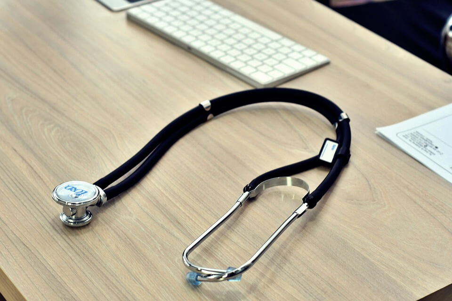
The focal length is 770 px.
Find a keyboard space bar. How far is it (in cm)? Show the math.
Pixel: (255, 27)
Endpoints: (231, 15), (280, 38)
Size in pixels = sqrt((280 - 231)**2 + (38 - 15)**2) = 54 px
Physical size ~ 7.5 cm
Depth = focal length * physical size / size in pixels = 770 * 7.5 / 54 = 106.9 cm
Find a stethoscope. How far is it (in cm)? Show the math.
Pixel: (268, 179)
Endpoints: (61, 212), (351, 137)
Size in pixels = sqrt((351 - 61)**2 + (212 - 137)**2) = 300 px
Physical size ~ 31.2 cm
Depth = focal length * physical size / size in pixels = 770 * 31.2 / 300 = 80.1 cm
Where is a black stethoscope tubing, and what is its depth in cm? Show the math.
Pixel: (229, 105)
Endpoints: (95, 182), (348, 125)
Size in pixels = sqrt((348 - 95)**2 + (182 - 125)**2) = 259 px
Physical size ~ 28.7 cm
Depth = focal length * physical size / size in pixels = 770 * 28.7 / 259 = 85.3 cm
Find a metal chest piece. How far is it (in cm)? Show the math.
Pixel: (77, 201)
Endpoints: (60, 214), (101, 189)
Size in pixels = sqrt((101 - 60)**2 + (214 - 189)**2) = 48 px
Physical size ~ 4.6 cm
Depth = focal length * physical size / size in pixels = 770 * 4.6 / 48 = 73.8 cm
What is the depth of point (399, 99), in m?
0.958
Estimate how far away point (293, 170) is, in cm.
81.9
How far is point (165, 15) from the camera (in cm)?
108.4
